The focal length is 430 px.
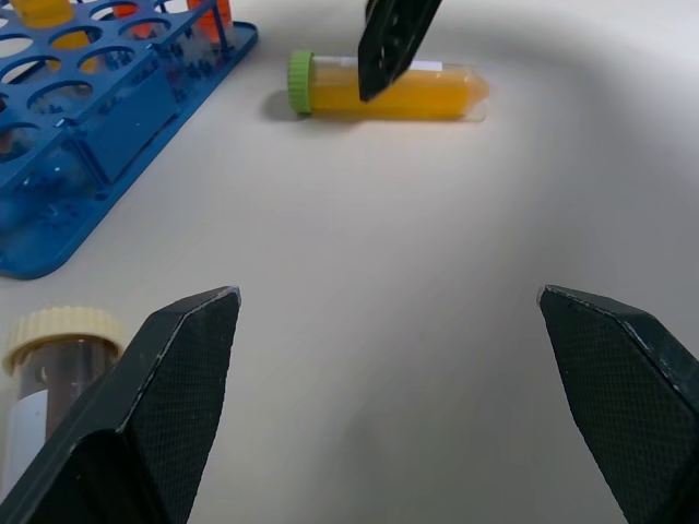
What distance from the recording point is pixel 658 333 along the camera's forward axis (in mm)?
69

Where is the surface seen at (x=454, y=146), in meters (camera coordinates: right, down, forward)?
(0.057, -0.063, 0.233)

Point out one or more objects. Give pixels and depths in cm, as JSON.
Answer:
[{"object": "dark tube", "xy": [49, 350], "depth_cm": 13.8}]

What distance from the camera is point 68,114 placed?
0.189m

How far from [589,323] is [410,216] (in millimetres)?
127

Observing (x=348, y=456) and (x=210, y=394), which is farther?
(x=348, y=456)

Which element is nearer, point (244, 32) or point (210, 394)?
point (210, 394)

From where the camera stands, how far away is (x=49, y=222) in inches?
7.87

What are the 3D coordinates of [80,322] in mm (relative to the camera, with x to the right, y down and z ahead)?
(-91, 21, 145)

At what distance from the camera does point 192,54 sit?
0.861 ft

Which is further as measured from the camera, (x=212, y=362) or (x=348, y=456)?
(x=348, y=456)

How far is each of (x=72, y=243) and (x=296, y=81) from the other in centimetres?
14.4

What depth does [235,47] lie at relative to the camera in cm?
30.6

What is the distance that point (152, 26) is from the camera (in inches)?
9.68

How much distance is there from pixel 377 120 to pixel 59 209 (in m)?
0.172

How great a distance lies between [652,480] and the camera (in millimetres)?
64

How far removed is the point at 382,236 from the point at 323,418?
0.086m

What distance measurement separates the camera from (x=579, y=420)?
0.282 feet
